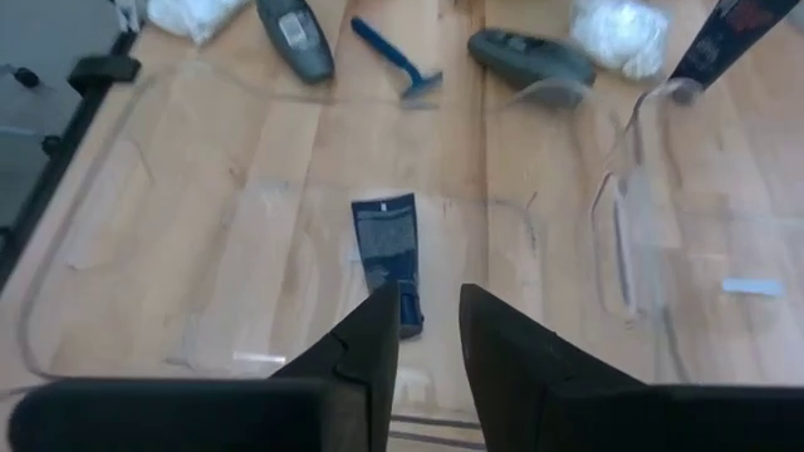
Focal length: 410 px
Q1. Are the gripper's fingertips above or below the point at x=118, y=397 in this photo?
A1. The gripper's fingertips appear above the point at x=118, y=397 in the photo.

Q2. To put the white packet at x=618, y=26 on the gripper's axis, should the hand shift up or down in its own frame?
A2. Shift up.

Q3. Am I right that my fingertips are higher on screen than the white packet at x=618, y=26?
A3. No.

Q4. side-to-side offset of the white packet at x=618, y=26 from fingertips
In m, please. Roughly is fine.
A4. 0.18 m to the right, roughly.

